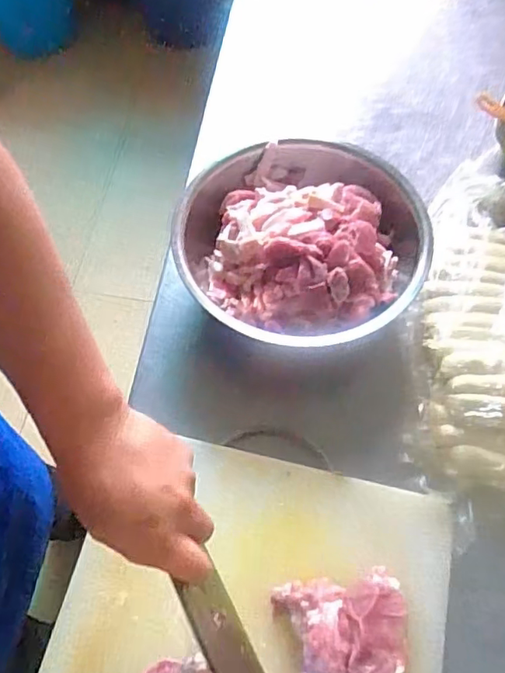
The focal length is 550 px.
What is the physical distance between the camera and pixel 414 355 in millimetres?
564

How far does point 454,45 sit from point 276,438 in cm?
68.6

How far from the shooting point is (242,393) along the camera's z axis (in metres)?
0.60

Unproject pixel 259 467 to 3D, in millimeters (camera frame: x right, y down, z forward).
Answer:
(7, 123, 516)

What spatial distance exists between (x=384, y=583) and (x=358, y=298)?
0.25 m

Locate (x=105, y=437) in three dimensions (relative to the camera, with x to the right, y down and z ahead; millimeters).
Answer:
(-89, 61, 331)

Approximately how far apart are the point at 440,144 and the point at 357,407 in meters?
0.38

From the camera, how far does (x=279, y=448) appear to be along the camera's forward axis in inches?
21.40

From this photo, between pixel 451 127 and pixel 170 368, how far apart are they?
490mm

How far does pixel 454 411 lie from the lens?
527 millimetres

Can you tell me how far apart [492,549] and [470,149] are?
1.594ft

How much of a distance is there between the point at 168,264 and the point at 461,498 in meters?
0.37

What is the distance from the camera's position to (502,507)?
497mm

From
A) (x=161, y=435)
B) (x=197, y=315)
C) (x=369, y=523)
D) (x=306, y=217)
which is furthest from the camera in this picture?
(x=197, y=315)

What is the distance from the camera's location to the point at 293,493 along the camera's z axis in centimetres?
51.0

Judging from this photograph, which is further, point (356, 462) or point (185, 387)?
point (185, 387)

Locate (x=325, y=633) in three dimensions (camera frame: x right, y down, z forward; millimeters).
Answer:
(56, 230, 427)

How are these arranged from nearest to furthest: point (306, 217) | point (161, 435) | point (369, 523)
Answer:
point (161, 435) < point (369, 523) < point (306, 217)

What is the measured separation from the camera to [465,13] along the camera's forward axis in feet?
2.88

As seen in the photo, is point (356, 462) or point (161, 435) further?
point (356, 462)

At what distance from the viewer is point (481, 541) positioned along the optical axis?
19.23 inches

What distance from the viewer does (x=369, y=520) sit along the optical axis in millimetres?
501
